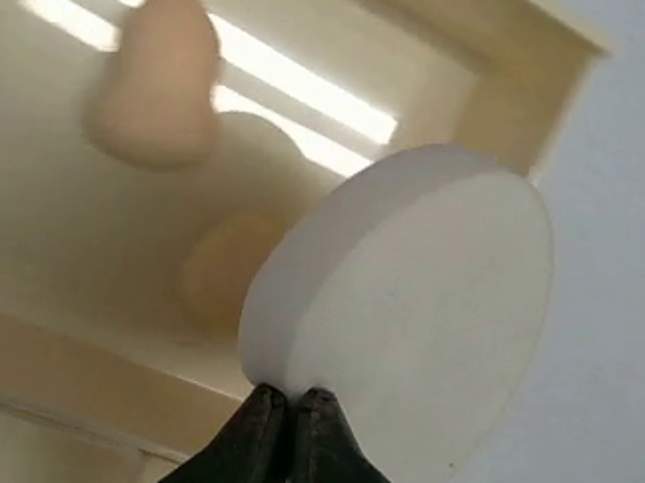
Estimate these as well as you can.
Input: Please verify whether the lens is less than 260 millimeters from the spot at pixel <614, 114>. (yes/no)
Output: No.
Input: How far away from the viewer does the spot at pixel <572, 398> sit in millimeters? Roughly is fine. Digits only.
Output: 343
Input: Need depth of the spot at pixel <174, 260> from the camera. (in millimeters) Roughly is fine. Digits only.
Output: 285
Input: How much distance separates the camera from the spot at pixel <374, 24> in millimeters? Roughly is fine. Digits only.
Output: 287
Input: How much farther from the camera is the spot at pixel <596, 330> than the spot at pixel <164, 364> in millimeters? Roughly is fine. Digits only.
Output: 48
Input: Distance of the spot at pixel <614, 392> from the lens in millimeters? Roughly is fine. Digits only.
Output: 348
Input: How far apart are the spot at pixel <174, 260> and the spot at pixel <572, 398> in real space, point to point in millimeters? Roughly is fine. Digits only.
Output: 185
